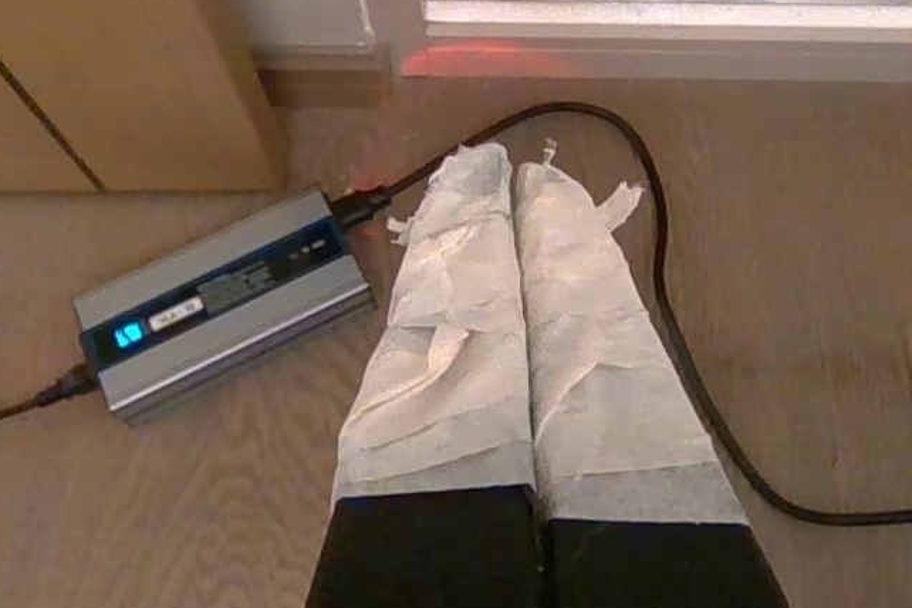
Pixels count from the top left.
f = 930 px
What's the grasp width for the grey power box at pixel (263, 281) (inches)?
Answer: About 4.0 inches.
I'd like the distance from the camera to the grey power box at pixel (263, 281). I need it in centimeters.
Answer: I'd say 70.6 centimeters.
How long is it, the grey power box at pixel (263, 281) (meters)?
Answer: I make the grey power box at pixel (263, 281) about 0.209 meters.
